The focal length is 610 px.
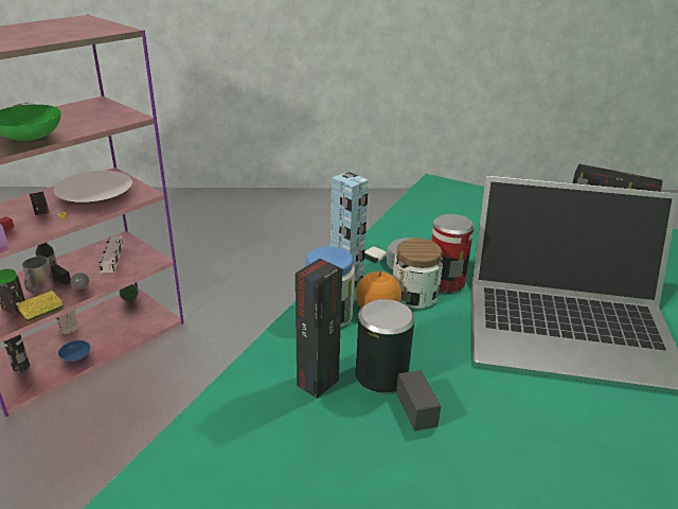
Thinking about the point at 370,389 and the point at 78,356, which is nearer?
the point at 370,389

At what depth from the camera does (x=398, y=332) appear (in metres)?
0.78

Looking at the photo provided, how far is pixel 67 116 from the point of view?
1.90 metres

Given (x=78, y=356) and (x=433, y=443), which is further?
(x=78, y=356)

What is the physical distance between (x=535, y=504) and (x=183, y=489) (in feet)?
1.31

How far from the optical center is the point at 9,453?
5.840 ft

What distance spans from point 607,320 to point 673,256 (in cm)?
31.1

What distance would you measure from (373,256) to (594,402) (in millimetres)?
454

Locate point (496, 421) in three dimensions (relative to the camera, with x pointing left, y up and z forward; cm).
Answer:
(-20.4, -21.7, 79.6)

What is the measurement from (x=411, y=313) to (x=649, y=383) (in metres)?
0.35

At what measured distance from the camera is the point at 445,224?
998mm

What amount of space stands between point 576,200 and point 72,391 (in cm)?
169.0

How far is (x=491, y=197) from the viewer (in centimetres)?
102.3

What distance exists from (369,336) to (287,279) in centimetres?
182.1

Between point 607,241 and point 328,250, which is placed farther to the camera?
point 607,241

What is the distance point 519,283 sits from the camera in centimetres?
103.5

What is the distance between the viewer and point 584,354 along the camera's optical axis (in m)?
0.90

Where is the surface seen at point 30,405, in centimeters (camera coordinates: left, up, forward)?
(97.8, -47.8, 194.2)

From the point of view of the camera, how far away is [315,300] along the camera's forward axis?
0.74 meters

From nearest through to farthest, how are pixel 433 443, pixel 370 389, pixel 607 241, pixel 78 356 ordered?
pixel 433 443 → pixel 370 389 → pixel 607 241 → pixel 78 356

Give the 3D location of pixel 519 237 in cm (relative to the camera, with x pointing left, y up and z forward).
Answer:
(-30.2, 2.9, 102.4)

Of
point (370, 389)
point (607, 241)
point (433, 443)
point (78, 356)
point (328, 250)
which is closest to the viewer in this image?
point (433, 443)

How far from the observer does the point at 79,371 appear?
2.06m
